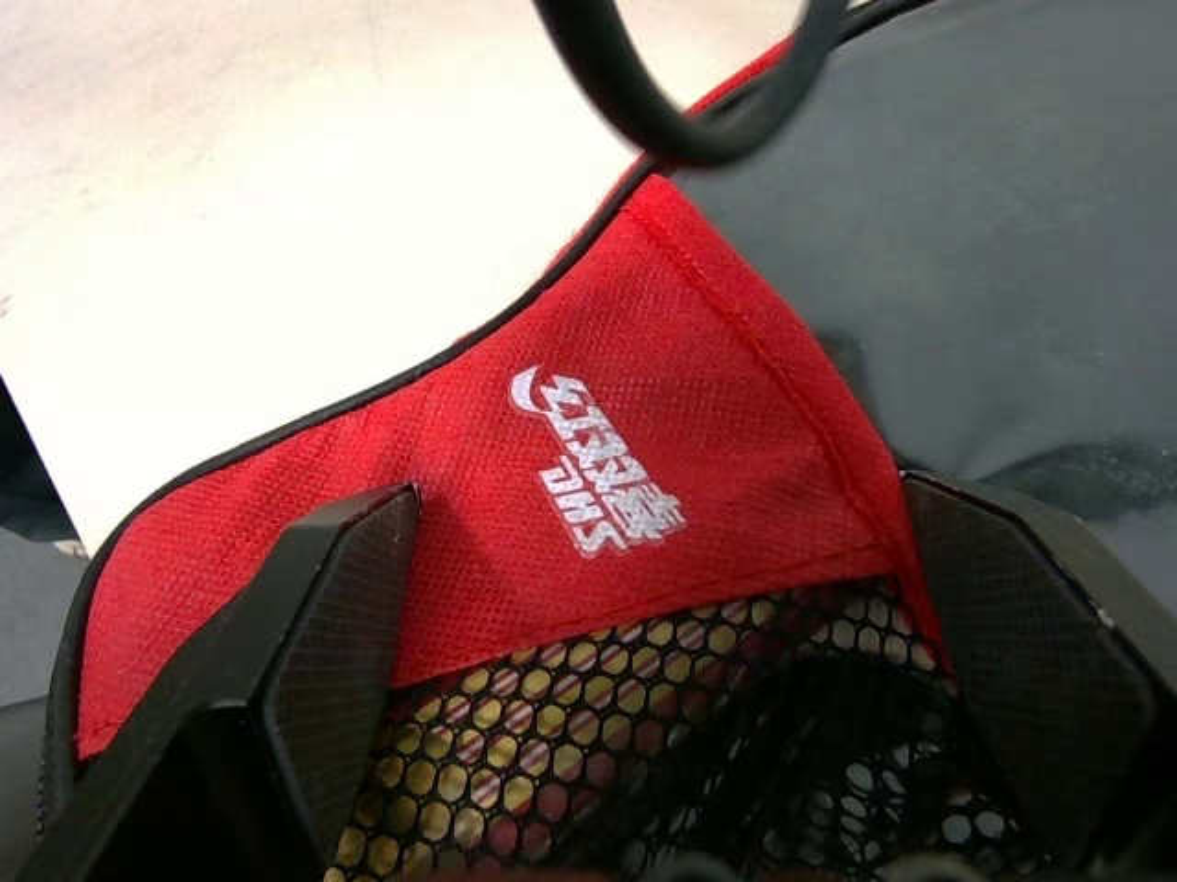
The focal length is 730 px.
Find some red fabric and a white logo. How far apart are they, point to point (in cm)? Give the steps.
Red fabric: at (705, 372), depth: about 10.7 cm
White logo: at (607, 500), depth: about 10.2 cm
Gap in the image plane: about 2.3 cm
Depth gap = 10.7 - 10.2 = 0.5 cm
Distance = sqrt(gap in the image plane^2 + depth gap^2) = sqrt(2.3^2 + 0.5^2) = 2.4 cm
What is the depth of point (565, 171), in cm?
14.2
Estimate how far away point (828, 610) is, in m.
0.097
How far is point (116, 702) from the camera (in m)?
0.094
